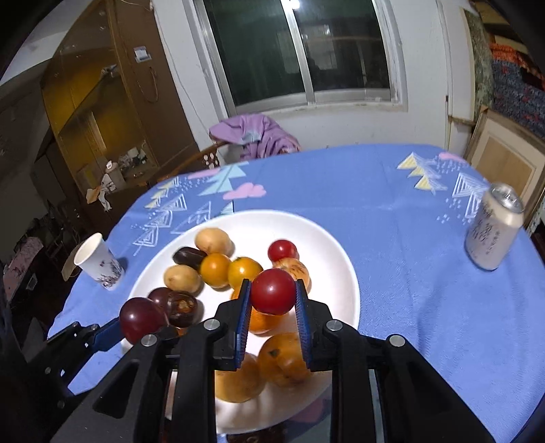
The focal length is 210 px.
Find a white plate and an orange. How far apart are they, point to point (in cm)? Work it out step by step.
White plate: pixel (252, 229), depth ≈ 27.0 cm
Orange: pixel (214, 266), depth ≈ 21.2 cm
Offset across the image ≈ 5.2 cm
Depth offset = 27.0 − 21.2 = 5.8 cm
Distance = √(offset across the image² + depth offset²) = √(5.2² + 5.8²) = 7.8 cm
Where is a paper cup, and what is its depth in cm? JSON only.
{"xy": [93, 256], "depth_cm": 23.3}
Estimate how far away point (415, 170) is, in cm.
31.8
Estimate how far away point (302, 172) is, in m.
0.39
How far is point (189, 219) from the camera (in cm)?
37.4
